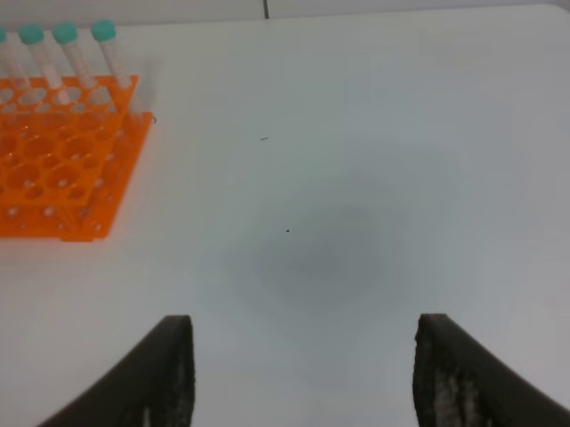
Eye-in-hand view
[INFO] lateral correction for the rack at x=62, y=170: left
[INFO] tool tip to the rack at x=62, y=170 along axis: 349 mm
